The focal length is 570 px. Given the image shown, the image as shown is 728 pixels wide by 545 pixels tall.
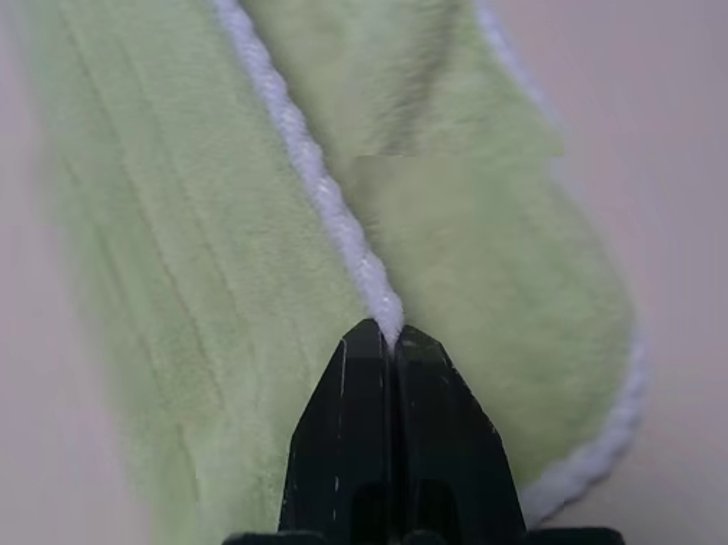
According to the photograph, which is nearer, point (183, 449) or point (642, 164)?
point (183, 449)

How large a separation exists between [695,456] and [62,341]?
17.6 cm

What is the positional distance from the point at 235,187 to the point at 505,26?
10.8cm

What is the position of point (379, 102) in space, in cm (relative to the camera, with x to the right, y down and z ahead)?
(0.4, -5.2, 17.7)

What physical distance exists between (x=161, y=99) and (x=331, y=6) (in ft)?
0.21

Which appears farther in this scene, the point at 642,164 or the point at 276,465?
the point at 642,164

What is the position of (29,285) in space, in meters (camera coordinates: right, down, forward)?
(-0.099, 0.004, 0.161)

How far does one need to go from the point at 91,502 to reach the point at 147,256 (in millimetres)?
66

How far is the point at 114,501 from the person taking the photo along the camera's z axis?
0.14m

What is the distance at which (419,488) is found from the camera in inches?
3.20

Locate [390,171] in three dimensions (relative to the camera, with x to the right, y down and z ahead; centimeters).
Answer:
(0.8, -3.0, 17.5)

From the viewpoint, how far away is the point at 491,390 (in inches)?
5.34

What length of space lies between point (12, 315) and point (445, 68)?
0.495 ft

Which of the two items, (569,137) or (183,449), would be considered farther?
(569,137)

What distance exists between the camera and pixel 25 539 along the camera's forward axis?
0.14 m

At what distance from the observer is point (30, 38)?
187mm

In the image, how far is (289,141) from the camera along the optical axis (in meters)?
0.15

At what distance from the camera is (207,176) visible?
6.07 inches

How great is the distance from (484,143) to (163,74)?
9.8 centimetres

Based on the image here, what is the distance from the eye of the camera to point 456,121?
180 mm

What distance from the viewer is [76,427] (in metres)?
0.15
